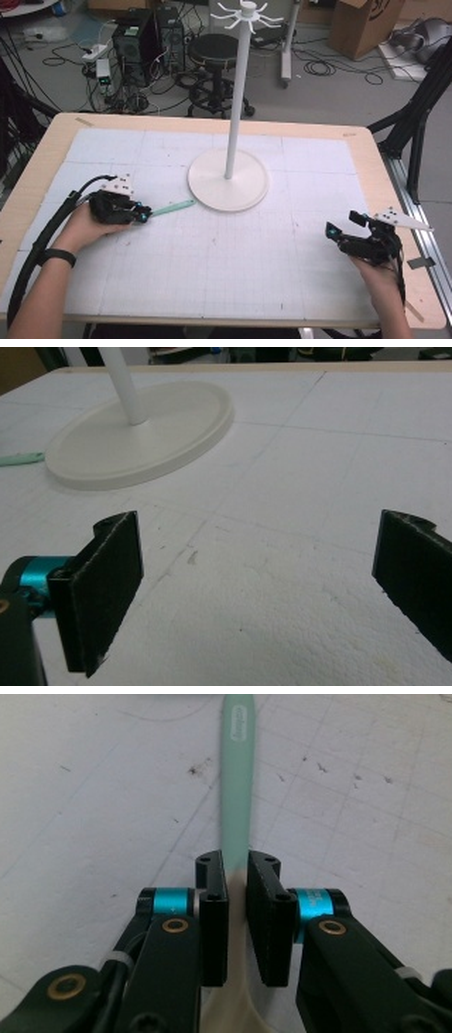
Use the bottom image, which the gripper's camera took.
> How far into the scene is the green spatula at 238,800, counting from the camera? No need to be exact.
Maybe 13 cm.
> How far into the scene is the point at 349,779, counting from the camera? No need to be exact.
Maybe 14 cm.
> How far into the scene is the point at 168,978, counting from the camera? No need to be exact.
Maybe 5 cm.
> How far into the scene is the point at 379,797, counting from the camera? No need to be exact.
Maybe 14 cm.
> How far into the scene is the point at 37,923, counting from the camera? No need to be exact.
Maybe 10 cm.
